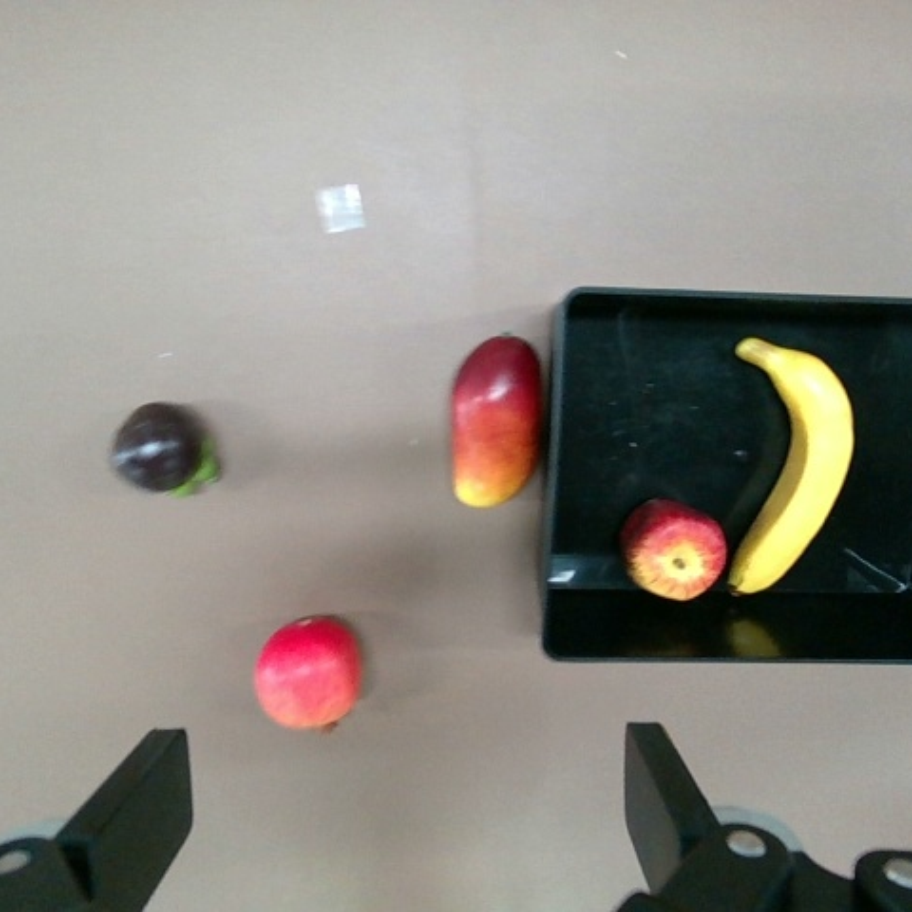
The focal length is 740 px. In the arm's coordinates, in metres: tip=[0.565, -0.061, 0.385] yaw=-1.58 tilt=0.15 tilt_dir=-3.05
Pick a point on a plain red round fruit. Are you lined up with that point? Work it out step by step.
Plain red round fruit: at (310, 665)
Spot straight below the gripper: (435, 422)
Gap right in the picture ≈ -0.094 m
Gap up in the picture ≈ -0.163 m
Picture right, in the arm's axes = (cos(yaw), sin(yaw)) = (cos(-1.58), sin(-1.58)) = (-0.009, -1.000)
Picture up, in the arm's axes = (-sin(yaw), cos(yaw)) = (1.000, -0.009)
Move = gap right * picture right + gap up * picture up = -0.094 * (-0.009, -1.000) + (-0.163) * (1.000, -0.009) = (-0.162, 0.095) m
Target = tip + move = (0.565, -0.061) + (-0.162, 0.095) = (0.403, 0.034) m
Length of the move = sqrt((-0.162)^2 + 0.095^2) = 0.188 m
Lined up (within 0.02 m)? 0.188 >= 0.02, so no
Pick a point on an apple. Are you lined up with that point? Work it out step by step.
Apple: at (673, 546)
Spot straight below the gripper: (435, 422)
Gap right in the picture ≈ 0.162 m
Gap up in the picture ≈ -0.079 m
Picture right, in the arm's axes = (cos(yaw), sin(yaw)) = (cos(-1.58), sin(-1.58)) = (-0.009, -1.000)
Picture up, in the arm's axes = (-sin(yaw), cos(yaw)) = (1.000, -0.009)
Move = gap right * picture right + gap up * picture up = 0.162 * (-0.009, -1.000) + (-0.079) * (1.000, -0.009) = (-0.080, -0.161) m
Target = tip + move = (0.565, -0.061) + (-0.080, -0.161) = (0.485, -0.222) m
Length of the move = sqrt((-0.080)^2 + (-0.161)^2) = 0.180 m
Lined up (within 0.02 m)? 0.180 >= 0.02, so no
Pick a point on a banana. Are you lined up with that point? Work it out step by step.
Banana: at (800, 502)
Spot straight below the gripper: (435, 422)
Gap right in the picture ≈ 0.258 m
Gap up in the picture ≈ -0.056 m
Picture right, in the arm's axes = (cos(yaw), sin(yaw)) = (cos(-1.58), sin(-1.58)) = (-0.009, -1.000)
Picture up, in the arm's axes = (-sin(yaw), cos(yaw)) = (1.000, -0.009)
Move = gap right * picture right + gap up * picture up = 0.258 * (-0.009, -1.000) + (-0.056) * (1.000, -0.009) = (-0.058, -0.257) m
Target = tip + move = (0.565, -0.061) + (-0.058, -0.257) = (0.507, -0.318) m
Length of the move = sqrt((-0.058)^2 + (-0.257)^2) = 0.263 m
Lined up (within 0.02 m)? 0.263 >= 0.02, so no
